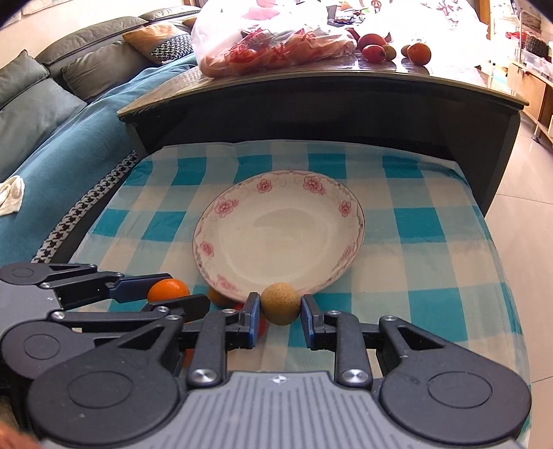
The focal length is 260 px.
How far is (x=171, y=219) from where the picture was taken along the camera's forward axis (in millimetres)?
347

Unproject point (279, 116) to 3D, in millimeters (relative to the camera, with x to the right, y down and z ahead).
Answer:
(2, -174, 333)

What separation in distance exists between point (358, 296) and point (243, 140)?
0.28m

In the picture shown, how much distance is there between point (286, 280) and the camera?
0.25m

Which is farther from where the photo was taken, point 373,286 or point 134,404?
point 373,286

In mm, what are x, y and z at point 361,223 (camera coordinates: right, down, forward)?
(82, -16, 245)

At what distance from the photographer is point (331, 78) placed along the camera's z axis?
259mm

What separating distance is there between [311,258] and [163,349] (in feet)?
0.68

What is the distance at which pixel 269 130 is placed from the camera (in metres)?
0.35

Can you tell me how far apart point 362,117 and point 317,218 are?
6.21 inches

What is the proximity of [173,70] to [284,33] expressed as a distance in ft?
1.60

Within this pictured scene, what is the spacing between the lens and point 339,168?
1.164ft

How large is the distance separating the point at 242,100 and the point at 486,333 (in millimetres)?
400

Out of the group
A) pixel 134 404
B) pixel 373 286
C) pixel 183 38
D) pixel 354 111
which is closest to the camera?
pixel 134 404

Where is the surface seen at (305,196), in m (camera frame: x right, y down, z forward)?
(0.033, -0.054, 0.313)

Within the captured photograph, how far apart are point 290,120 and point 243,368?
0.31 meters

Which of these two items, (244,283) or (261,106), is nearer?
(244,283)

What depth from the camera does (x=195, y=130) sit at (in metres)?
0.37

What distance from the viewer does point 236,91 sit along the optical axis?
0.30m

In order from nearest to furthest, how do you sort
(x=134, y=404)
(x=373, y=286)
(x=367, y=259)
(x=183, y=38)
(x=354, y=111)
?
1. (x=134, y=404)
2. (x=373, y=286)
3. (x=367, y=259)
4. (x=354, y=111)
5. (x=183, y=38)

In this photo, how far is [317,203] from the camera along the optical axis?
0.30 meters

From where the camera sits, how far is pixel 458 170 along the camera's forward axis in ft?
1.00

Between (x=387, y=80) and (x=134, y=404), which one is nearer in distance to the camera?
(x=134, y=404)
